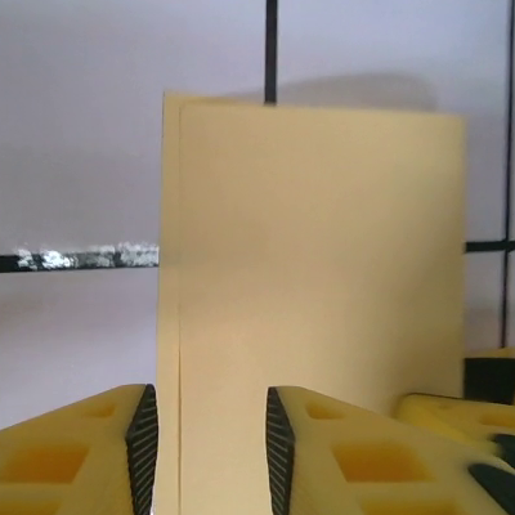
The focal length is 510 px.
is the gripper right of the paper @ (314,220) No.
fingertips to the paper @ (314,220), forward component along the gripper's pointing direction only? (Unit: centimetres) 5.8 centimetres.
